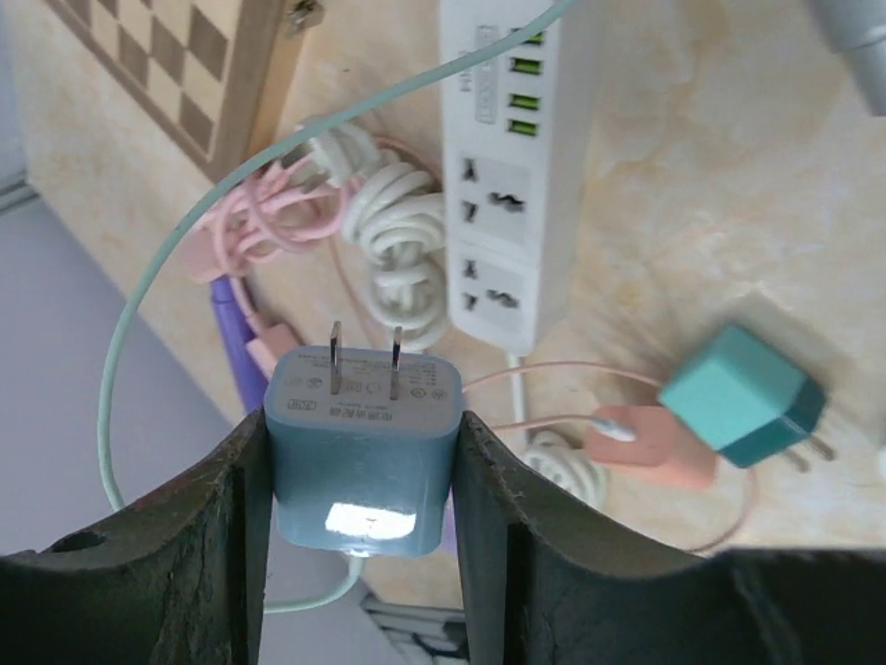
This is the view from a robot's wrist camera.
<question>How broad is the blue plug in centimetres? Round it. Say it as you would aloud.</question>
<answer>Four centimetres.</answer>
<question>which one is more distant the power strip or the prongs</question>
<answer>The power strip.</answer>
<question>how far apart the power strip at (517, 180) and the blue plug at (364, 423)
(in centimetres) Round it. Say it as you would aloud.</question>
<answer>Fifteen centimetres.</answer>
